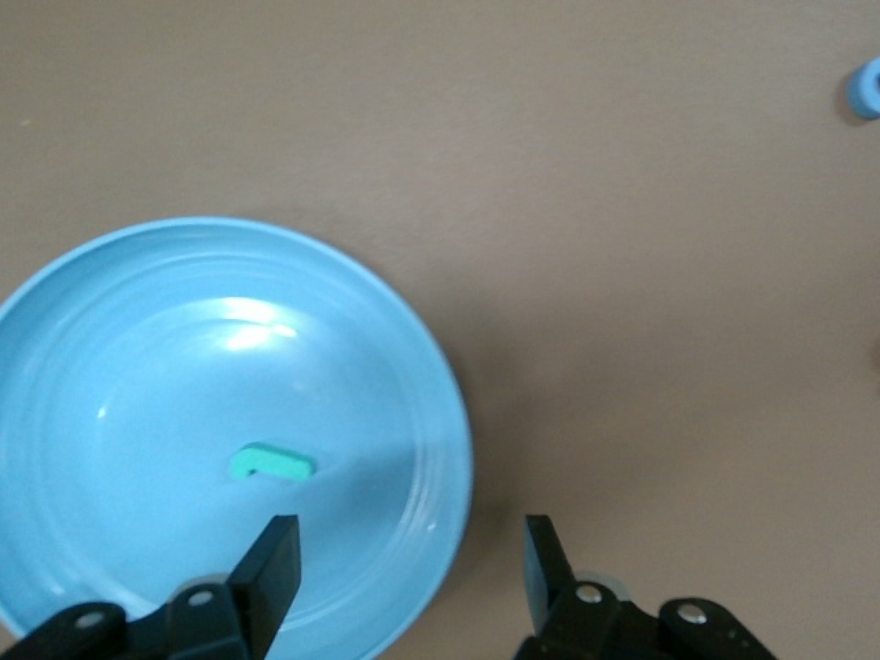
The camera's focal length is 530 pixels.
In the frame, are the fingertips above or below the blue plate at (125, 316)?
below
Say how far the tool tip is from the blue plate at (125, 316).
146 mm
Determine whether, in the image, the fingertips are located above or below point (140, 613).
above
